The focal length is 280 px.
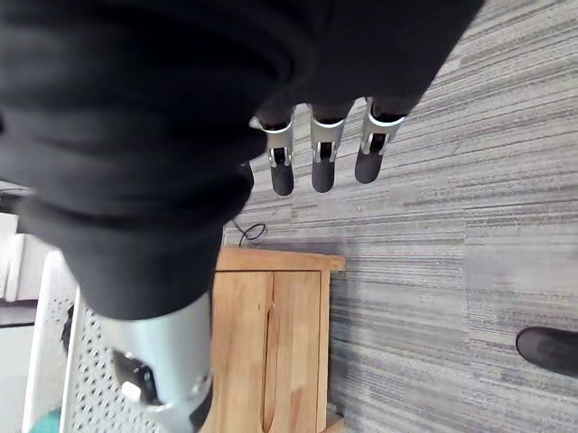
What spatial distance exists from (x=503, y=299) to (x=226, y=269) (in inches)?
17.83

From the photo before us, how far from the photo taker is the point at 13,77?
41 mm

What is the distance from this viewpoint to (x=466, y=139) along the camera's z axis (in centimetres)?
53.6

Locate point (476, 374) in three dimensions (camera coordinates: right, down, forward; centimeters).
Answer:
(34.6, 24.9, 49.1)

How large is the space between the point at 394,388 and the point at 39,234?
673 millimetres

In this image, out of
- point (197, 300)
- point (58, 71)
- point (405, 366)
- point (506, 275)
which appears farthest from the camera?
point (405, 366)

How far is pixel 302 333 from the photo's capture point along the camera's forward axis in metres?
0.547

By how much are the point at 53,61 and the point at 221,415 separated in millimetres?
466

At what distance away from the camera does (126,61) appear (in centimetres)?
4.1

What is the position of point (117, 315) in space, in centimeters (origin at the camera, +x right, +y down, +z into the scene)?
(-3.5, 1.9, 6.4)

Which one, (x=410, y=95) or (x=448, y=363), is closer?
(x=410, y=95)

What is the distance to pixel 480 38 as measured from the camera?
0.541 metres

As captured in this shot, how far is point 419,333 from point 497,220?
245mm

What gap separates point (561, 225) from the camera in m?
0.434

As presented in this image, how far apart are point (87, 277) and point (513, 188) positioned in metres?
0.613

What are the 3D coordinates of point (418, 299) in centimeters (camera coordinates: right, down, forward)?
(27.6, 13.4, 55.1)

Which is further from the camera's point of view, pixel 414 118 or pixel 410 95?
pixel 414 118

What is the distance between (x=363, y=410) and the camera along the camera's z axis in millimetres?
613

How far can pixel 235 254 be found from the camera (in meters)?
0.408

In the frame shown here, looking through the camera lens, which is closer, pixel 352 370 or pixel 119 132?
pixel 119 132

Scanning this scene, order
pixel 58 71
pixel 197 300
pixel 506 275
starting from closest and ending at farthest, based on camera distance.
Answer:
pixel 58 71
pixel 197 300
pixel 506 275

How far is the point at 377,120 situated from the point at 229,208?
9.4 centimetres

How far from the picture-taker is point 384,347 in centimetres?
58.9
